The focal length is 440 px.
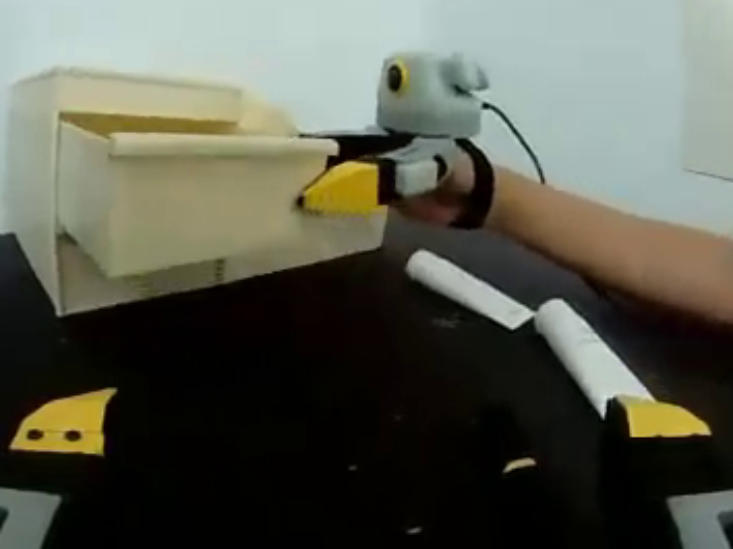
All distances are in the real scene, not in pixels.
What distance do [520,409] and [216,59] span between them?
0.486 metres

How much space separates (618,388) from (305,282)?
0.248 meters

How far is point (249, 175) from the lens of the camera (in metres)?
0.197

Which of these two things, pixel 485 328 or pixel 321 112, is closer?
pixel 485 328

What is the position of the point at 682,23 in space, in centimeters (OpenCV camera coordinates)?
(54.1, -39.1, 50.2)

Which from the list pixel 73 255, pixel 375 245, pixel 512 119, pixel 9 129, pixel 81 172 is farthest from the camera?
pixel 512 119

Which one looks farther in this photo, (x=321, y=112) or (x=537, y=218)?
(x=321, y=112)

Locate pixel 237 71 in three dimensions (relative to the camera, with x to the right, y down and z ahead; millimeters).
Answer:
(-164, -251, 493)

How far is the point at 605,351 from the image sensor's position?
0.800 feet

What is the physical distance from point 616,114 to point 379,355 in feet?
2.086

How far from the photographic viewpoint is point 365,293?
1.157 ft

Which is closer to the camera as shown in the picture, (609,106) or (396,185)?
(396,185)

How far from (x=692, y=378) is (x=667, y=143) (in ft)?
1.707

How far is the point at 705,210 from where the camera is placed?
0.564m

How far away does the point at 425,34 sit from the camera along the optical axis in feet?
2.574

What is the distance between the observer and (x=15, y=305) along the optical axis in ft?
0.713

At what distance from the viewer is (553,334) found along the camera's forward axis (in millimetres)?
273

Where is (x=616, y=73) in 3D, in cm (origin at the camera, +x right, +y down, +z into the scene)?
(43.3, -32.5, 60.4)

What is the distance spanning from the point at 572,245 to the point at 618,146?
1.447 ft

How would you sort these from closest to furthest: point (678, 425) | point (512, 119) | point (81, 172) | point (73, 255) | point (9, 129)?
point (678, 425) < point (81, 172) < point (73, 255) < point (9, 129) < point (512, 119)

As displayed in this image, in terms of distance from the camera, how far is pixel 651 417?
0.306 ft

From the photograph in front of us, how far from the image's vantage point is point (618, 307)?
0.375 meters

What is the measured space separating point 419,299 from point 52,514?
0.318m
